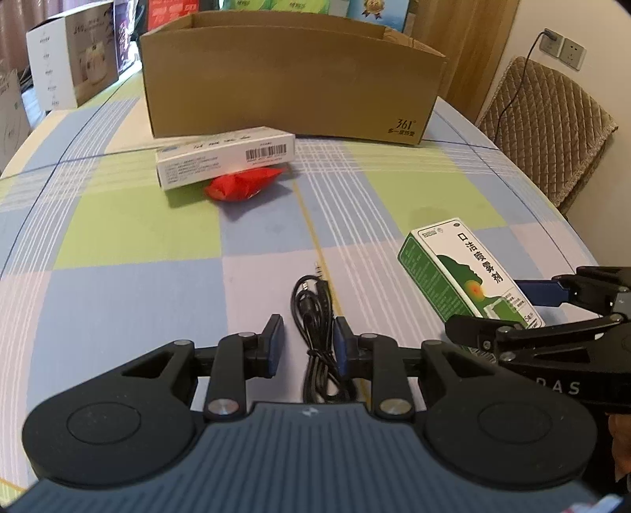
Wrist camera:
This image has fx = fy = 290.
| which nearer the quilted chair near (544, 126) vs the long white barcoded box near (224, 156) | The long white barcoded box. |
| length estimate for the red packet near (245, 183) | 2 inches. |
| camera proximity the spray box near (457, 268) vs the red packet near (245, 183) | The spray box. |
| estimated depth of the large open cardboard box near (292, 79) | 11 inches. |
